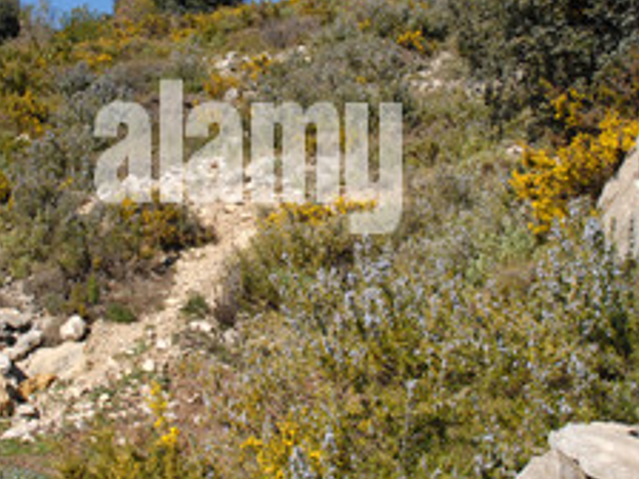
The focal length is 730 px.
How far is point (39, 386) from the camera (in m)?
6.148
